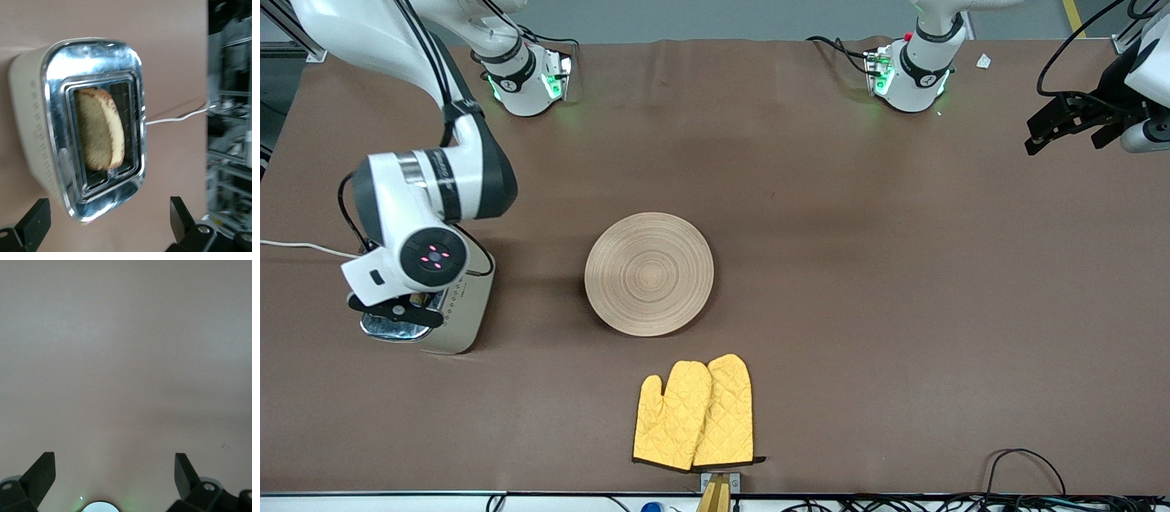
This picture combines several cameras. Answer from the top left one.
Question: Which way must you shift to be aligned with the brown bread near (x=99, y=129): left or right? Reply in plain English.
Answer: Left!

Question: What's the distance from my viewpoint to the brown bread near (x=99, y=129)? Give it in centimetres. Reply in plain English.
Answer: Estimated at 24.2 centimeters.

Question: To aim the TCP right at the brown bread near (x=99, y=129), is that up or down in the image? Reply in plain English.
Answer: Move the hand up.

